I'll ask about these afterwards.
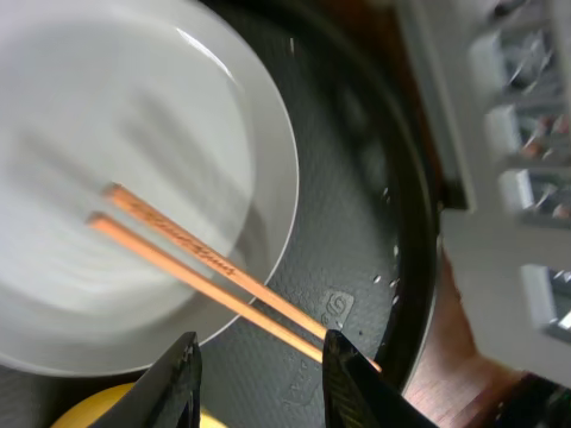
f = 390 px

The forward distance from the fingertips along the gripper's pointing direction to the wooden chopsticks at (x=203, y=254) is 3.4 inches.
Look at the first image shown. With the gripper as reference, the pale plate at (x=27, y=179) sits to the left.
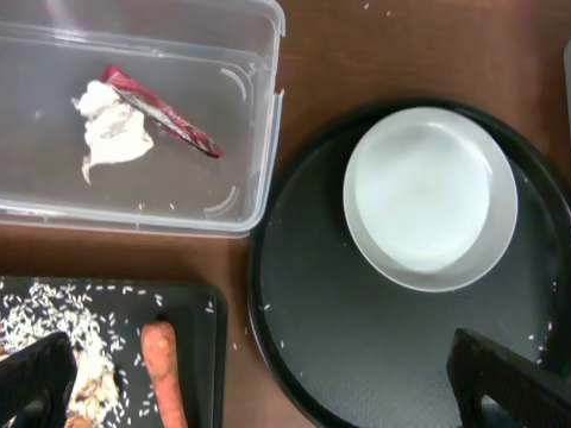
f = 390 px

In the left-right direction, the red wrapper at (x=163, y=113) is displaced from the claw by 3.6 inches to the left.
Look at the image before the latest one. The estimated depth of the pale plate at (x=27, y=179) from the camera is 7.1 inches.
